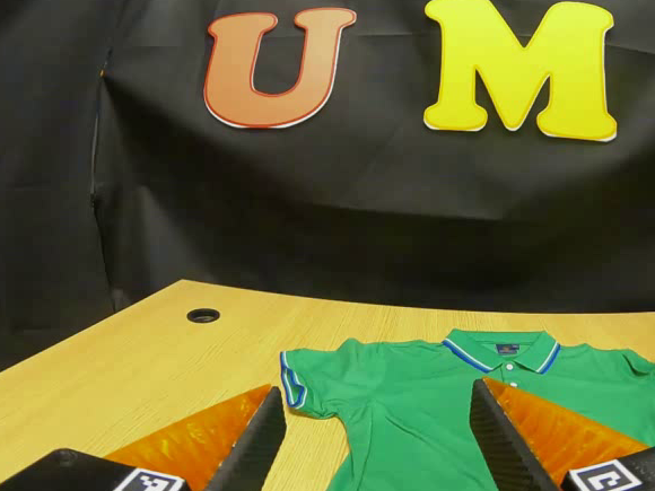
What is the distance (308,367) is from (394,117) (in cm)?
47.2

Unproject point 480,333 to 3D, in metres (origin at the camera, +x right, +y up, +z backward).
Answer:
(0.219, -0.150, -0.481)

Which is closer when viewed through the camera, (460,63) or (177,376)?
(177,376)

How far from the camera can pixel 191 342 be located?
0.49 m

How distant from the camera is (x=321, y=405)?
349 millimetres

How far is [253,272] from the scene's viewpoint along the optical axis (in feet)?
2.49

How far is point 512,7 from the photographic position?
0.44m

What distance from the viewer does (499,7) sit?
1.476 feet

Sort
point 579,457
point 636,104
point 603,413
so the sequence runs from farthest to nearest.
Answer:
1. point 636,104
2. point 603,413
3. point 579,457

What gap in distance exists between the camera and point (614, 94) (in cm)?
41.3

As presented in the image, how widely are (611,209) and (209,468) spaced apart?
67.5cm

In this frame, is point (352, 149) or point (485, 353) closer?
point (485, 353)

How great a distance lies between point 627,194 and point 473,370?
44.0cm

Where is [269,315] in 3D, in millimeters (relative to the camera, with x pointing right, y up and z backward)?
(-99, -132, -589)

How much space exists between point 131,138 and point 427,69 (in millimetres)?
665

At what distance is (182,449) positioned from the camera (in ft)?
0.30

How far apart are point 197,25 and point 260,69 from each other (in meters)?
0.23

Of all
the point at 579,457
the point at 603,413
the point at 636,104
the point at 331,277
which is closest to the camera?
the point at 579,457

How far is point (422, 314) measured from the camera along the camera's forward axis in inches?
22.75

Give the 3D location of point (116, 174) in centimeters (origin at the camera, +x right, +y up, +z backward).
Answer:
(-50.8, 17.8, -74.3)

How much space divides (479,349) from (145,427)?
1.417ft

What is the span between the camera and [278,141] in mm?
650

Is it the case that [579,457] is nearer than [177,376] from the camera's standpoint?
Yes
